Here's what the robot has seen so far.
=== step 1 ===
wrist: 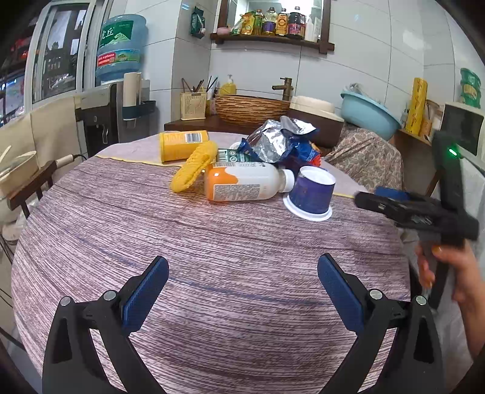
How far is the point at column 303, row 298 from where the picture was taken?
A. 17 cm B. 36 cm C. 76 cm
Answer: A
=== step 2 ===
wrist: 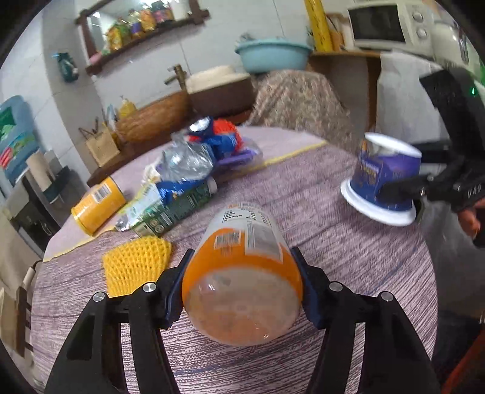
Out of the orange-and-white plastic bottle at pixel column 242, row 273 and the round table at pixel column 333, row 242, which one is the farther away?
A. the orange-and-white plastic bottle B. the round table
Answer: B
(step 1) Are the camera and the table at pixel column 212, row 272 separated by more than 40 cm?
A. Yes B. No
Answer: B
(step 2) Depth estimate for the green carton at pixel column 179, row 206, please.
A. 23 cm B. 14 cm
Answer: A
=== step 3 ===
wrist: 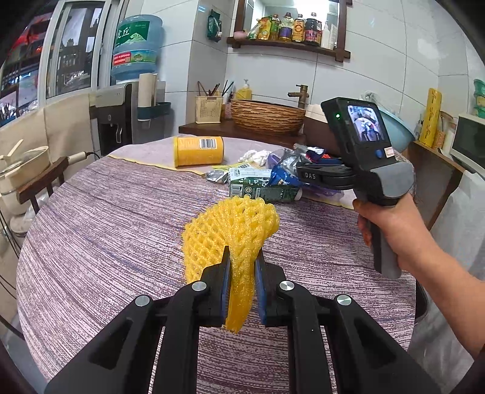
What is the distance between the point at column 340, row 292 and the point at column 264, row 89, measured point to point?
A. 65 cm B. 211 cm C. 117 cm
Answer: C
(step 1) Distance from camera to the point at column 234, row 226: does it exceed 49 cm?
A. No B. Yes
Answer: A
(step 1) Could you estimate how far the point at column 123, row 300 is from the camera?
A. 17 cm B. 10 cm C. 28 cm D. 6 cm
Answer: D
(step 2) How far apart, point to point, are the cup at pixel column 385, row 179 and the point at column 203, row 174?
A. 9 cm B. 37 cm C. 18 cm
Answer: C
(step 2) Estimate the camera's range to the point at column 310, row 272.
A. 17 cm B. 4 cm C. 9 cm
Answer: C
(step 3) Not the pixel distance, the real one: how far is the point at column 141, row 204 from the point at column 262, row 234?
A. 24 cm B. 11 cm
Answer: A
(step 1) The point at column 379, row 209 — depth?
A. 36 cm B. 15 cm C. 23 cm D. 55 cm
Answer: B
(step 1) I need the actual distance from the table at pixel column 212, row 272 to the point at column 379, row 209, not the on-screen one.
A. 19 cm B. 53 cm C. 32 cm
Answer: A
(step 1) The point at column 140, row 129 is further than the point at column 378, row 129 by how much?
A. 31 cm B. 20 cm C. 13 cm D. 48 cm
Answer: B
